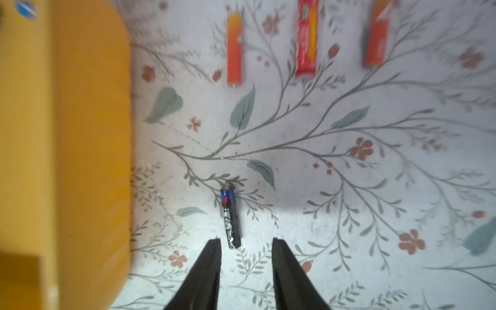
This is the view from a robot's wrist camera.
<question>do i go right to grab the storage box at (80, 134)? (yes/no)</question>
<answer>no</answer>
<question>wrist cam: the storage box at (80, 134) above or below the jaws' center line, how far
[millimeters] Use signs: + is down.</question>
<answer>-56</answer>
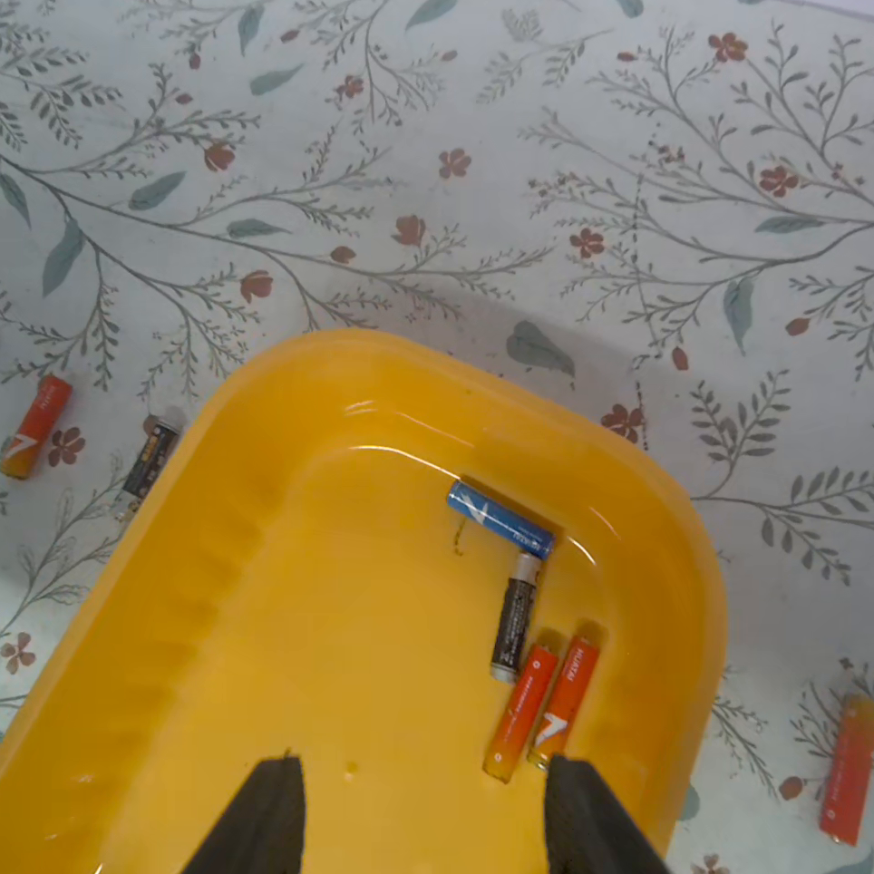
<question>do i go right to grab the blue battery? (yes/no)</question>
<answer>yes</answer>
